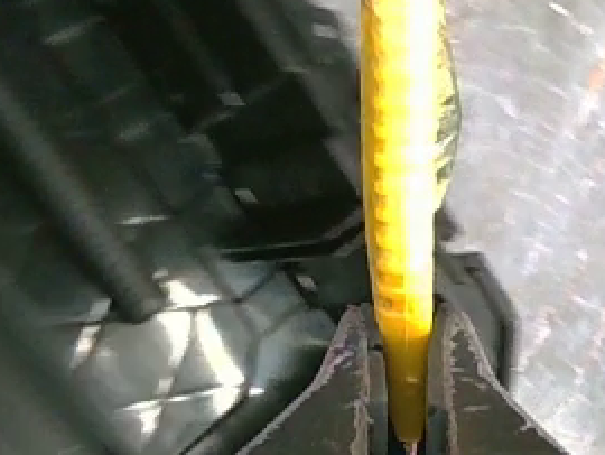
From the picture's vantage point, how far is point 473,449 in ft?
0.282

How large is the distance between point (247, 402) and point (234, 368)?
0.057ft

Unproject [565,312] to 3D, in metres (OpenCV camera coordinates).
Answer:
(0.156, 0.051, 0.506)

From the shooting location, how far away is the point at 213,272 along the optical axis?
1.352ft

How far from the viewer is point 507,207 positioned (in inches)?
19.38

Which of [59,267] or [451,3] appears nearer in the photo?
[59,267]

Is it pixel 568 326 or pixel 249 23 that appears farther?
pixel 568 326

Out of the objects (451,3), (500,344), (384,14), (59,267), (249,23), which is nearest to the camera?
(384,14)

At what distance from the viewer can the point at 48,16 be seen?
15.25 inches

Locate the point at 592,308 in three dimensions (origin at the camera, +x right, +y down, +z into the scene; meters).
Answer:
(0.176, 0.049, 0.517)

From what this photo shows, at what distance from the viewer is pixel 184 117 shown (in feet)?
1.306

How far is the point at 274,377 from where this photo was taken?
0.423 m

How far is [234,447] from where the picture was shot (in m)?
0.413

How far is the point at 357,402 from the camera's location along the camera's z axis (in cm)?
10.2

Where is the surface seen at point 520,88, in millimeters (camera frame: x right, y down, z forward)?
(128, -81, 501)

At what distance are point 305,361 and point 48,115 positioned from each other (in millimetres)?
162

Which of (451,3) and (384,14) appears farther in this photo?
(451,3)

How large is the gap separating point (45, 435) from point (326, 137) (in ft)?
0.469

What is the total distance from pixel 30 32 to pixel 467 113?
229 mm

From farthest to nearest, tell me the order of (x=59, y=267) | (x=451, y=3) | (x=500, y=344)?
(x=451, y=3) → (x=59, y=267) → (x=500, y=344)

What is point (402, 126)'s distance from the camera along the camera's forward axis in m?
0.113

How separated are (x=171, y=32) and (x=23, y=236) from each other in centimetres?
10.3

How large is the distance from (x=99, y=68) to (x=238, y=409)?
0.165 m
